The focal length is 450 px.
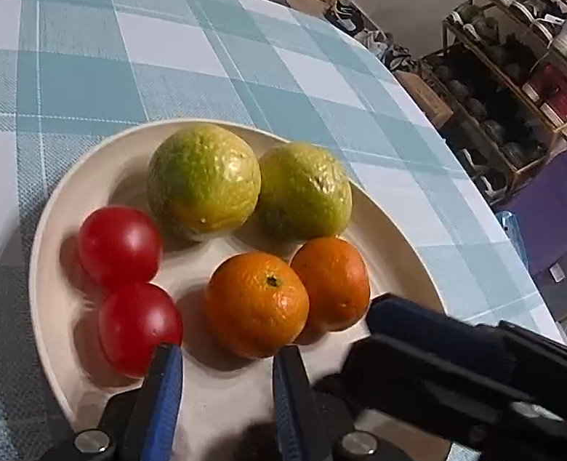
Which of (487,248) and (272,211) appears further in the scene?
(487,248)

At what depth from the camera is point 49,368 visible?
10.7 centimetres

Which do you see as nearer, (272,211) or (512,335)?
(512,335)

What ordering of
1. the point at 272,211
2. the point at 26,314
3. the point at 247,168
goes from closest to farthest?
the point at 26,314 → the point at 247,168 → the point at 272,211

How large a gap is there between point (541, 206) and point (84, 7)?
1.474 metres

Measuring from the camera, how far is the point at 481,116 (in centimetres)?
154.4

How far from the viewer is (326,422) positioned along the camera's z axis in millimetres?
91

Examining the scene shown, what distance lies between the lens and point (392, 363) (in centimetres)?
11.7

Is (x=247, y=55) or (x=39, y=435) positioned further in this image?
(x=247, y=55)

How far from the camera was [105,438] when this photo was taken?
0.252 ft

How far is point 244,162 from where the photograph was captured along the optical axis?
0.177 m

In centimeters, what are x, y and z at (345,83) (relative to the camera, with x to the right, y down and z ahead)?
(6.3, -14.3, 42.0)

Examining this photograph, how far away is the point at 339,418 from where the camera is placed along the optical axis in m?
0.094

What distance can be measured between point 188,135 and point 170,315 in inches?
2.83

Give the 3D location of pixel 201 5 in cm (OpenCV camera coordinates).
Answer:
(-7.1, -21.0, 37.5)

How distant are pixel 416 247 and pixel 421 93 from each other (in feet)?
4.661

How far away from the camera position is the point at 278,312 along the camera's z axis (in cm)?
15.7

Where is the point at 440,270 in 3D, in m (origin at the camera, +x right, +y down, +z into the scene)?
(0.111, 0.028, 0.301)

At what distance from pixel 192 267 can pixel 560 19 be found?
165.4cm

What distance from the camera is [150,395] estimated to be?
9.3 cm

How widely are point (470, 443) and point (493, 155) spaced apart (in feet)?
5.400

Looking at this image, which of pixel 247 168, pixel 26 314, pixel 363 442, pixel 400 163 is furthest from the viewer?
pixel 400 163

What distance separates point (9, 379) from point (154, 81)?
203 millimetres
